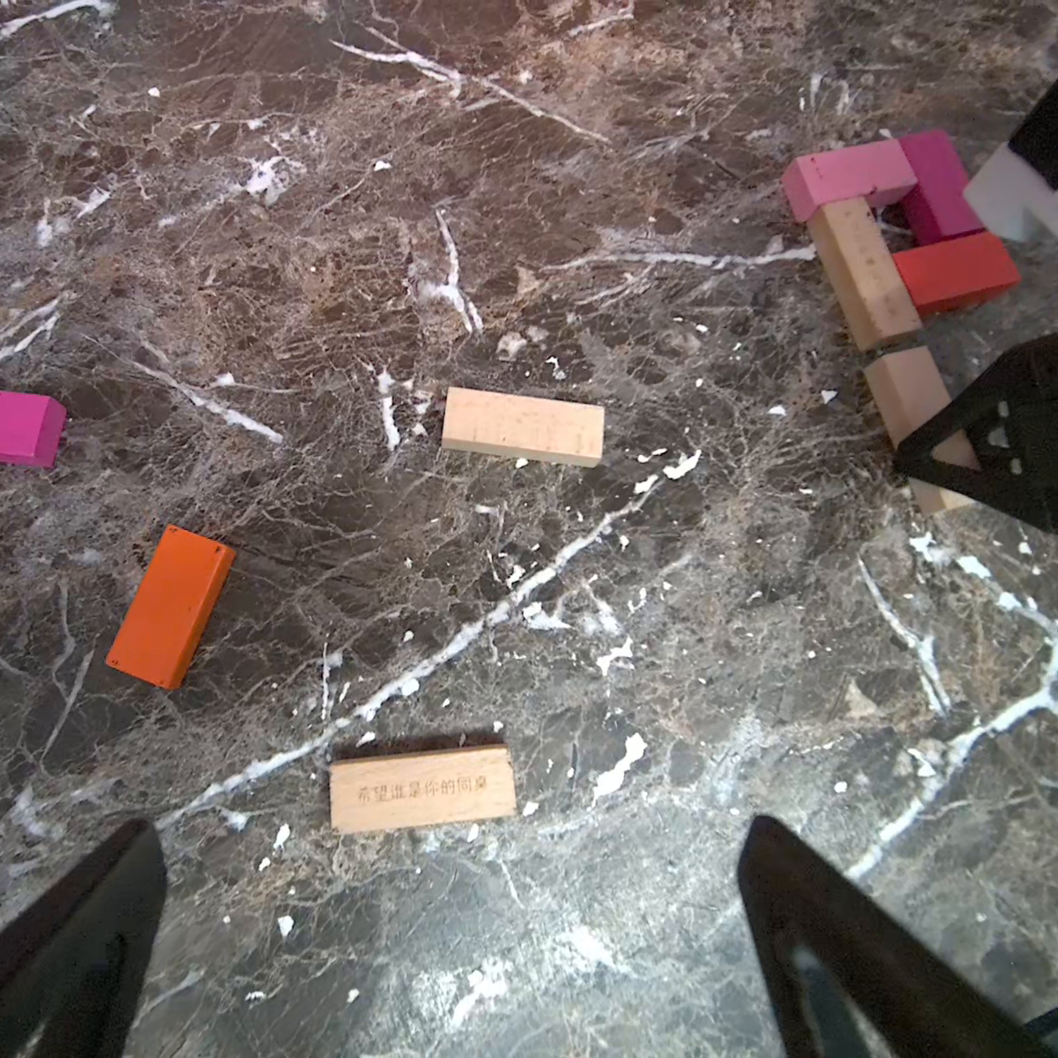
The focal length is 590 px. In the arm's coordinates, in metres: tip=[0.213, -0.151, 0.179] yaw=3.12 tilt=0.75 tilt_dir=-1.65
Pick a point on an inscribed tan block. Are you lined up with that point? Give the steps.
Inscribed tan block: at (421, 787)
Going straight down, the gripper lands at: (428, 756)
Error right in the image ≈ -0.003 m
Error up in the image ≈ -0.012 m
Image right, in the arm's axes = (cos(yaw), sin(yaw)) = (cos(3.12), sin(3.12)) = (-1.000, 0.022)
Image up, in the arm's axes = (-sin(yaw), cos(yaw)) = (-0.022, -1.000)
Move = error right * image right + error up * image up = -0.003 * (-1.000, 0.022) + (-0.012) * (-0.022, -1.000) = (0.003, 0.012) m
New position = tip + move = (0.213, -0.151) + (0.003, 0.012) = (0.216, -0.139) m
Distance to move = sqrt(0.003^2 + 0.012^2) = 0.012 m
Lined up (within 0.02 m)? 0.012 < 0.02, so yes
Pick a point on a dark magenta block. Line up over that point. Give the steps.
Dark magenta block: at (942, 182)
Going straight down, the gripper lands at: (428, 756)
Error right in the image ≈ 0.274 m
Error up in the image ≈ 0.266 m
Image right, in the arm's axes = (cos(yaw), sin(yaw)) = (cos(3.12), sin(3.12)) = (-1.000, 0.022)
Image up, in the arm's axes = (-sin(yaw), cos(yaw)) = (-0.022, -1.000)
Move = error right * image right + error up * image up = 0.274 * (-1.000, 0.022) + 0.266 * (-0.022, -1.000) = (-0.280, -0.260) m
New position = tip + move = (0.213, -0.151) + (-0.280, -0.260) = (-0.067, -0.411) m
Distance to move = sqrt((-0.280)^2 + (-0.260)^2) = 0.382 m
Already lined up (within 0.02 m)? 0.382 >= 0.02, so no
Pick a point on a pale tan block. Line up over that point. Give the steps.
Pale tan block: at (523, 426)
Going straight down, the gripper lands at: (428, 756)
Error right in the image ≈ 0.044 m
Error up in the image ≈ 0.135 m
Image right, in the arm's axes = (cos(yaw), sin(yaw)) = (cos(3.12), sin(3.12)) = (-1.000, 0.022)
Image up, in the arm's axes = (-sin(yaw), cos(yaw)) = (-0.022, -1.000)
Move = error right * image right + error up * image up = 0.044 * (-1.000, 0.022) + 0.135 * (-0.022, -1.000) = (-0.047, -0.134) m
New position = tip + move = (0.213, -0.151) + (-0.047, -0.134) = (0.166, -0.285) m
Distance to move = sqrt((-0.047)^2 + (-0.134)^2) = 0.142 m
Already lined up (within 0.02 m)? 0.142 >= 0.02, so no
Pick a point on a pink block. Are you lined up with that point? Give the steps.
Pink block: at (845, 178)
Going straight down, the gripper lands at: (428, 756)
Error right in the image ≈ 0.222 m
Error up in the image ≈ 0.268 m
Image right, in the arm's axes = (cos(yaw), sin(yaw)) = (cos(3.12), sin(3.12)) = (-1.000, 0.022)
Image up, in the arm's axes = (-sin(yaw), cos(yaw)) = (-0.022, -1.000)
Move = error right * image right + error up * image up = 0.222 * (-1.000, 0.022) + 0.268 * (-0.022, -1.000) = (-0.228, -0.263) m
New position = tip + move = (0.213, -0.151) + (-0.228, -0.263) = (-0.015, -0.414) m
Distance to move = sqrt((-0.228)^2 + (-0.263)^2) = 0.348 m
Lined up (within 0.02 m)? 0.348 >= 0.02, so no
